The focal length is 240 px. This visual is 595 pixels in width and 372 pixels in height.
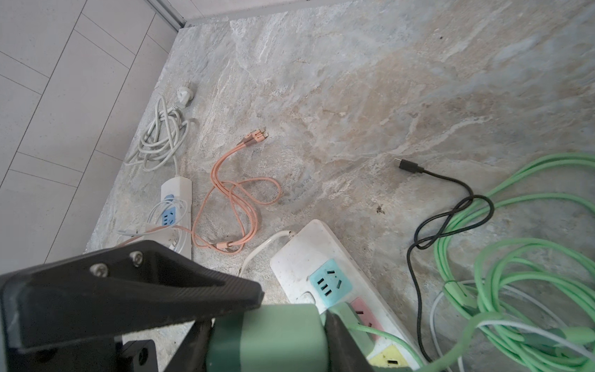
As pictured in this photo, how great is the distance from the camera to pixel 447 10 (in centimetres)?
31.0

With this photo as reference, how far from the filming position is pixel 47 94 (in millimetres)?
455

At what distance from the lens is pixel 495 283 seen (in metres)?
0.204

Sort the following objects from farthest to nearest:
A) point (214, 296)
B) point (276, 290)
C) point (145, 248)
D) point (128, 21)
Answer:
point (128, 21), point (276, 290), point (145, 248), point (214, 296)

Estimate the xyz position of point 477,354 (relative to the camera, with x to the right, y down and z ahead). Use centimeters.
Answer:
(14.9, 13.2, 21.3)

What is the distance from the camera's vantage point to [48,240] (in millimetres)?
505

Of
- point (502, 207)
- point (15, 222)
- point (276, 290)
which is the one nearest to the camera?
point (502, 207)

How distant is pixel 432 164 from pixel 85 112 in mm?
710

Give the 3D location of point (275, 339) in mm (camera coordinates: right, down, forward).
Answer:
(-8, 53, 84)

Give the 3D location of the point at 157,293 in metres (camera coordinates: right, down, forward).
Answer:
(-0.053, 0.038, 0.082)

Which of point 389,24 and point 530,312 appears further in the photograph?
point 389,24

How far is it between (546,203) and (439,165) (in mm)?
81

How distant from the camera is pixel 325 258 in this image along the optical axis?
10.03 inches

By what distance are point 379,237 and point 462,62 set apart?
202mm

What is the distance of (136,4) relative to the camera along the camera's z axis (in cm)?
55.2

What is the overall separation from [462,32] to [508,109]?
102 mm

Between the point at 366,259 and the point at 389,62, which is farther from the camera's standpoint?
the point at 389,62

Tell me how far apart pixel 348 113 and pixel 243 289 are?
277mm

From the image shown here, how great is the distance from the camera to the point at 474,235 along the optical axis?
238 mm

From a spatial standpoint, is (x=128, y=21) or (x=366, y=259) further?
(x=128, y=21)

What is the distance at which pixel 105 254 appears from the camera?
98 millimetres

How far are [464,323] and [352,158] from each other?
0.603 ft

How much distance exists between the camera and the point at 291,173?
33.6 centimetres
